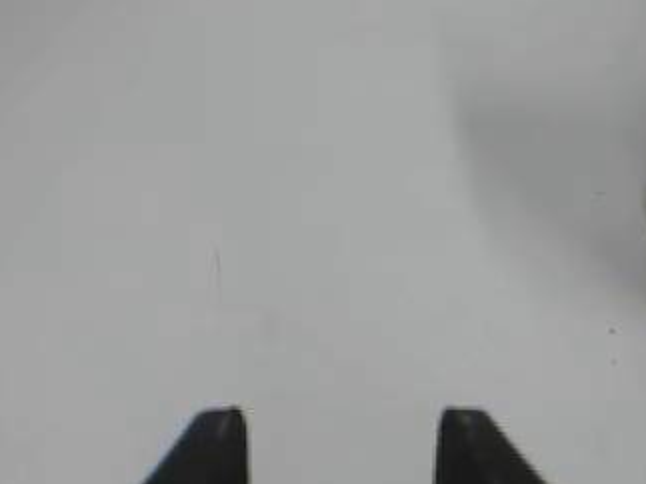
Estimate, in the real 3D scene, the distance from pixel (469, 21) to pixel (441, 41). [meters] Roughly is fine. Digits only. 0.03
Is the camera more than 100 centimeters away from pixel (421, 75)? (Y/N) N
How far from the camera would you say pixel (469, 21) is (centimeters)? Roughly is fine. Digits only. 65
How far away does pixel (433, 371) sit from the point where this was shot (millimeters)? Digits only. 448
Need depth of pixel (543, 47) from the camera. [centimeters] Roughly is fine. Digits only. 63
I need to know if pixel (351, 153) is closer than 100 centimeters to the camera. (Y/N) Y
